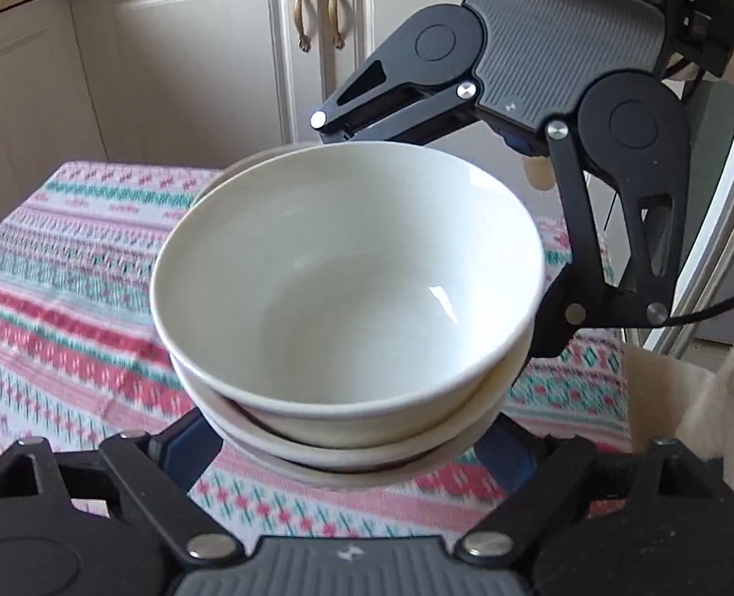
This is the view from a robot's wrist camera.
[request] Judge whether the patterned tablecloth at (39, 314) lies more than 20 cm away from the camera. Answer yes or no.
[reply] yes
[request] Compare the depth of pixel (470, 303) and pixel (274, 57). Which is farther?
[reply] pixel (274, 57)
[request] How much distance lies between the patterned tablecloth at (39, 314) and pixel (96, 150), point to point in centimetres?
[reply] 94.9
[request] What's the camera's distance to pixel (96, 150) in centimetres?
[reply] 103.1
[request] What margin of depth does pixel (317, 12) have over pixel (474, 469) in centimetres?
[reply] 50.1
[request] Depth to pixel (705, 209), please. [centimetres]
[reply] 61.6
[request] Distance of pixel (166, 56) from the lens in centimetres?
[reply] 84.1
